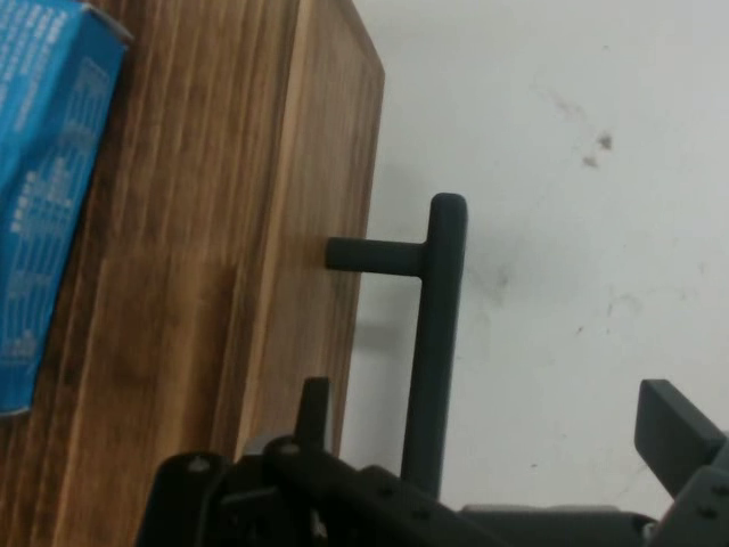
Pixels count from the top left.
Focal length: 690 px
<question>Work out how far the handle at column 444, row 285 is from the camera's viewpoint. [centimetres] Answer in JSON.</question>
<answer>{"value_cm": 27}</answer>
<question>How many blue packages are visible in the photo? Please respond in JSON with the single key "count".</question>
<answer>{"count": 1}</answer>
<question>Determine the distance from the handle at column 444, row 285 to the packet at column 40, row 171. [centimetres] Answer in JSON.</question>
<answer>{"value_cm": 15}</answer>
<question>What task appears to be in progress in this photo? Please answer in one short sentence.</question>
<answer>The gripper appears to be opening or closing a wooden drawer by its handle.</answer>
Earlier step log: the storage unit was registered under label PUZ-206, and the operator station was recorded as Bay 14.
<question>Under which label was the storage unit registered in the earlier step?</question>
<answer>PUZ-206</answer>
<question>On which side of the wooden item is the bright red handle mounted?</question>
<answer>The handle is black, not red; it is on the right side.</answer>
